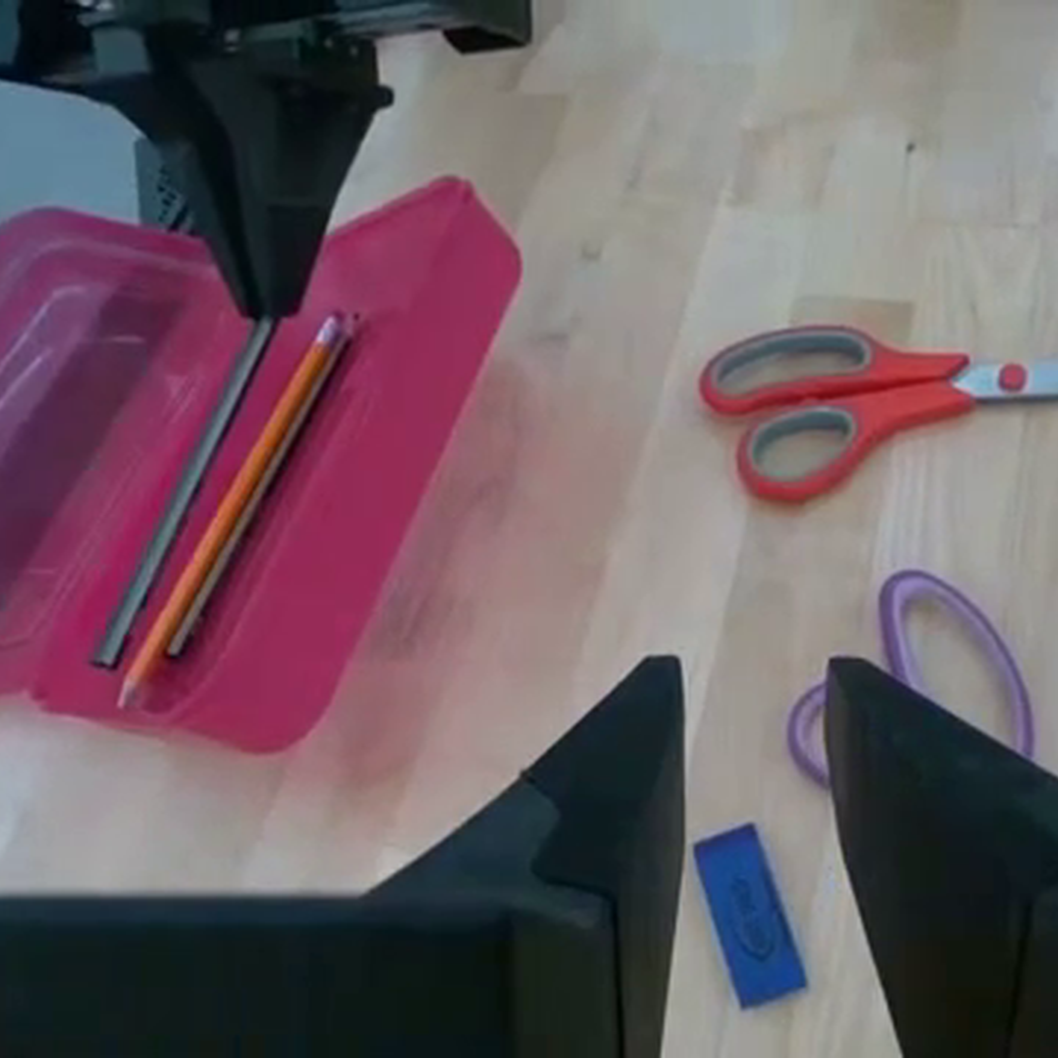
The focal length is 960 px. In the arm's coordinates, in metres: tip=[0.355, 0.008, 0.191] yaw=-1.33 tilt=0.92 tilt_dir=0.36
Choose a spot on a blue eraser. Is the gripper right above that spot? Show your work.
Blue eraser: at (747, 912)
Spot straight below the gripper: (810, 961)
Offset right in the image ~ -0.017 m
Offset up in the image ~ 0.012 m
Image right, in the arm's axes = (cos(yaw), sin(yaw)) = (cos(-1.33), sin(-1.33)) = (0.238, -0.971)
Image up, in the arm's axes = (-sin(yaw), cos(yaw)) = (0.971, 0.238)
Move = offset right * image right + offset up * image up = -0.017 * (0.238, -0.971) + 0.012 * (0.971, 0.238) = (0.008, 0.019) m
New position = tip + move = (0.355, 0.008) + (0.008, 0.019) = (0.363, 0.027) m
Distance to move = sqrt(0.008**2 + 0.019**2) = 0.021 m
Lined up (within 0.02 m)? 0.021 >= 0.02, so no
